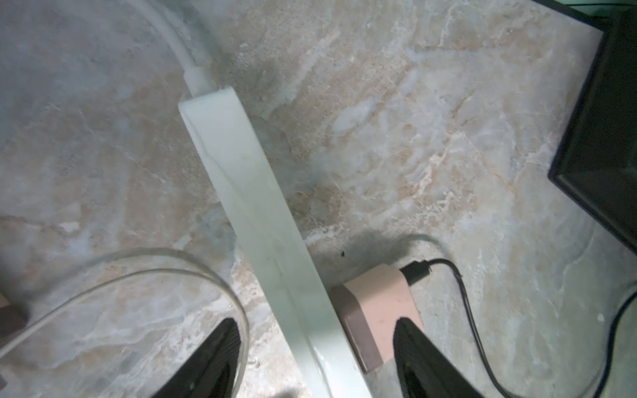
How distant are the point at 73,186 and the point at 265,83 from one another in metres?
0.12

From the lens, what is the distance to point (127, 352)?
0.403 ft

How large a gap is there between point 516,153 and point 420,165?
9.2cm

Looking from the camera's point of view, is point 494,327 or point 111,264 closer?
point 111,264

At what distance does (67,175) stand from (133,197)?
0.03 metres

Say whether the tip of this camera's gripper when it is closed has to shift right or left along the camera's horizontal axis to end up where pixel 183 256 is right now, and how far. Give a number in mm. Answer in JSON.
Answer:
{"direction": "left", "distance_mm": 76}

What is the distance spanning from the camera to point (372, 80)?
15.9 cm

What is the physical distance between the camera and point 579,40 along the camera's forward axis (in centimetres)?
20.6

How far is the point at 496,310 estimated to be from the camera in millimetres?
176

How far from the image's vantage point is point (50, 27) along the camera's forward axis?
12.0cm

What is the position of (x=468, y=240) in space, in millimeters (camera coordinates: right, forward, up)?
(120, 172, -27)

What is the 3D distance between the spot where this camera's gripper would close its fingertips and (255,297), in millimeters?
55

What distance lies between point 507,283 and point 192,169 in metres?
0.24

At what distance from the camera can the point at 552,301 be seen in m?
0.19

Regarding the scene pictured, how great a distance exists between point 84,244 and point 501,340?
289 millimetres

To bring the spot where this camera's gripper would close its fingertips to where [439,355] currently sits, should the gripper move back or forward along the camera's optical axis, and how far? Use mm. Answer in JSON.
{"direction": "back", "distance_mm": 22}

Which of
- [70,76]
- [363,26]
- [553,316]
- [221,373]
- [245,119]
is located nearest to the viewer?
[221,373]

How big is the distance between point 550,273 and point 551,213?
48mm

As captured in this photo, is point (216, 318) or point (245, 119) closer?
point (245, 119)

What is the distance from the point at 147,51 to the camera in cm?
12.9

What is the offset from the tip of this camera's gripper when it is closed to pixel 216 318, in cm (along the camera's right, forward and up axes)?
(-5.8, 3.7, -1.4)

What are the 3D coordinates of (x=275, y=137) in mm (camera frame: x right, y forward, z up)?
(-24, 142, 39)

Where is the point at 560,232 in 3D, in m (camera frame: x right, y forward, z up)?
(0.214, 0.194, -0.024)

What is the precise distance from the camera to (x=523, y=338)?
0.594ft

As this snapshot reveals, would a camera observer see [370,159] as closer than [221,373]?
No

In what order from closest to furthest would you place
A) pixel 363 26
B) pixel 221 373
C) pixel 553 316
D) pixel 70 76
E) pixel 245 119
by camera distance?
pixel 221 373
pixel 245 119
pixel 70 76
pixel 363 26
pixel 553 316

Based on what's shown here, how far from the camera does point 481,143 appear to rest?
178 millimetres
